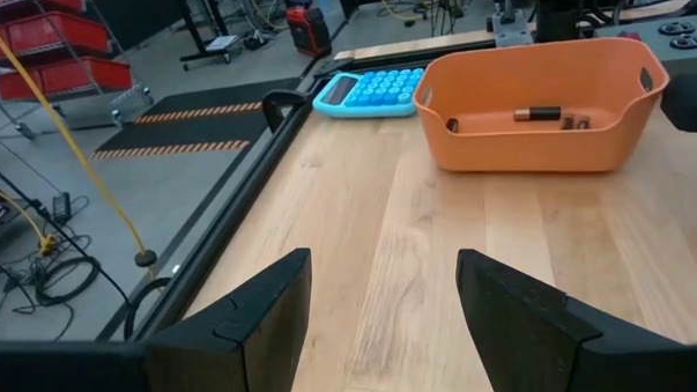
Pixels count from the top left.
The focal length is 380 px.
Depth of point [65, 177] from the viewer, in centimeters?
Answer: It's 273.2 centimeters away.
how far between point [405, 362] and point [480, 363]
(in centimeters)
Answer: Close to 4.9 centimeters.
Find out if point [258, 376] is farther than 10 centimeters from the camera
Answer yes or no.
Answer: No
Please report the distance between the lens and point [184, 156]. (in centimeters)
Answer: Close to 245.1 centimeters.
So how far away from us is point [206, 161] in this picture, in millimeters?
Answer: The depth is 2337 millimeters.
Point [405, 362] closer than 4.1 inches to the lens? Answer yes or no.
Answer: No
